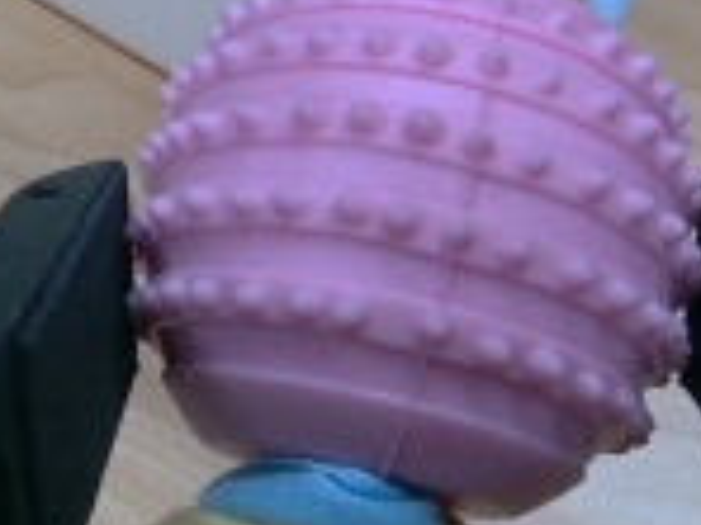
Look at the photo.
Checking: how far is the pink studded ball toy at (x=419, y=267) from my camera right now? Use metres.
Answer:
0.071 m.
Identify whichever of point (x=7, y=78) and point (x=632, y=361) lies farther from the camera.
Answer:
Point (x=7, y=78).
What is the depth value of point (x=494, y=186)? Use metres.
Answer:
0.072 m.
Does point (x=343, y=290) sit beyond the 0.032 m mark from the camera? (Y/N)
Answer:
Y.
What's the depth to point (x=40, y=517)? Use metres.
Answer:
0.072 m.
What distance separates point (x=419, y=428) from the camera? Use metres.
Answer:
0.071 m.
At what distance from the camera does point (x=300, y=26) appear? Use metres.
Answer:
0.079 m.
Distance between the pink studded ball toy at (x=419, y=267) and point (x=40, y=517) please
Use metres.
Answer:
0.032 m.
